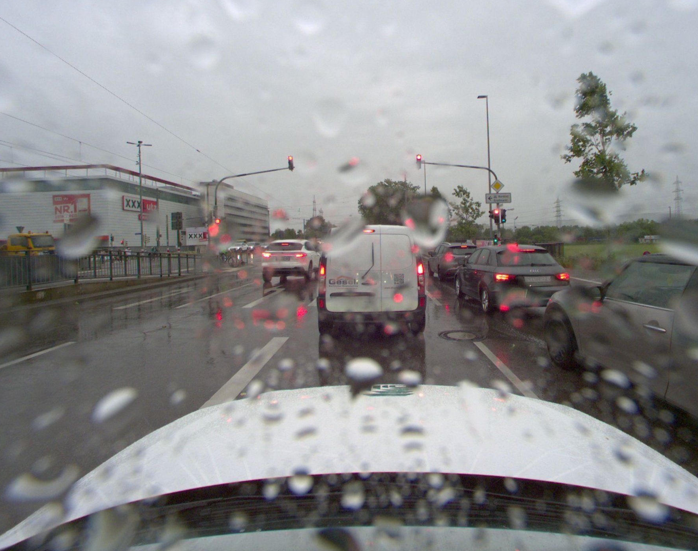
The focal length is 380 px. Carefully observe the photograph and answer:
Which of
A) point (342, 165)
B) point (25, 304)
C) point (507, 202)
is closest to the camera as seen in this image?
point (342, 165)

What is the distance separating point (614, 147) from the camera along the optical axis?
51.0 ft

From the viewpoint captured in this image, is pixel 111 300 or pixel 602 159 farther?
pixel 602 159

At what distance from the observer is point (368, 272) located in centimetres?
591

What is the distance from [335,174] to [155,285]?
10.7 metres

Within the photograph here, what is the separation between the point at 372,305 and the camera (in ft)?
19.4

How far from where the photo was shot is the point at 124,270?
13.5 meters

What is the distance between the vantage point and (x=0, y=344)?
30.5ft

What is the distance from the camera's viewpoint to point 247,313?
14.7 m

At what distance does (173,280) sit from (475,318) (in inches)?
488

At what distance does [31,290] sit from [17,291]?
10.6 inches

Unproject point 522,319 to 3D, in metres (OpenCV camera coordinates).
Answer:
(3.35, 0.83, 7.21)

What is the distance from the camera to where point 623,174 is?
14372 millimetres

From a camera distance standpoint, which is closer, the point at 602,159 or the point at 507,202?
the point at 602,159

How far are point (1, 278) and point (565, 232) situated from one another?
76.9ft

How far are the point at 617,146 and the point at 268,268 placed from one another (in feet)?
52.9

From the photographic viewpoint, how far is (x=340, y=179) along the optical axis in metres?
5.81

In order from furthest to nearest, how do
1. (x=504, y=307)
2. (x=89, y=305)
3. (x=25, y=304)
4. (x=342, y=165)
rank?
(x=89, y=305) > (x=25, y=304) > (x=504, y=307) > (x=342, y=165)

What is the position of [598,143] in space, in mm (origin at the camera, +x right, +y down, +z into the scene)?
(10732, -5548, 15177)

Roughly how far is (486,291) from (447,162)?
673 inches

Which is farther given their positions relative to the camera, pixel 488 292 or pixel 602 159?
pixel 602 159

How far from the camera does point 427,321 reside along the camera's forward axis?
19.1ft

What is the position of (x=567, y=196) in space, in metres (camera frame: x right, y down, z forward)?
(12.56, -4.45, 20.68)
